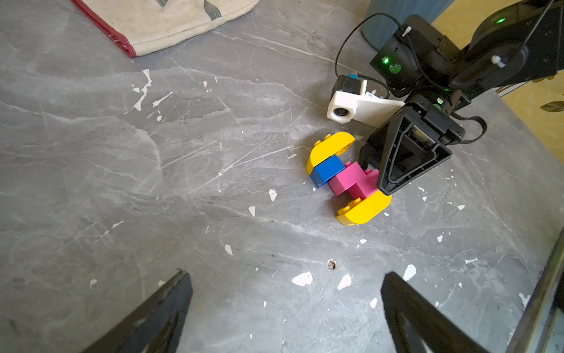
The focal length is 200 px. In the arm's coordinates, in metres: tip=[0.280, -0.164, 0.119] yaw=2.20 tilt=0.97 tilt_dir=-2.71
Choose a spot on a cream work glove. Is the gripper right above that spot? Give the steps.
Cream work glove: at (170, 21)
Where the gripper would land: (251, 280)
Offset right in the picture ≈ -0.138 m
Offset up in the picture ≈ 0.301 m
Picture right, in the arm's axes = (cos(yaw), sin(yaw)) = (cos(2.20), sin(2.20)) = (-0.589, 0.808)
Picture up, in the arm's axes = (-sin(yaw), cos(yaw)) = (-0.808, -0.589)
Move = offset right × picture right + offset up × picture up = -0.138 × (-0.589, 0.808) + 0.301 × (-0.808, -0.589) = (-0.162, -0.289) m
Goal = tip + move = (0.280, -0.164) + (-0.162, -0.289) = (0.118, -0.453) m
Length of the move = √((-0.162)² + (-0.289)²) = 0.331 m
Lined up (within 0.02 m)? 0.331 ≥ 0.02, so no
